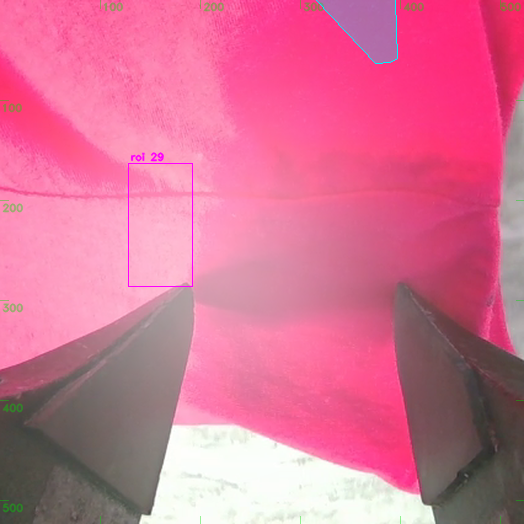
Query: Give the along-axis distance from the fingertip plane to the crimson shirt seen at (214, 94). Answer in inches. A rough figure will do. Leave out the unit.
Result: 1
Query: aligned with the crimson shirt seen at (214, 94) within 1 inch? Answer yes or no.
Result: No
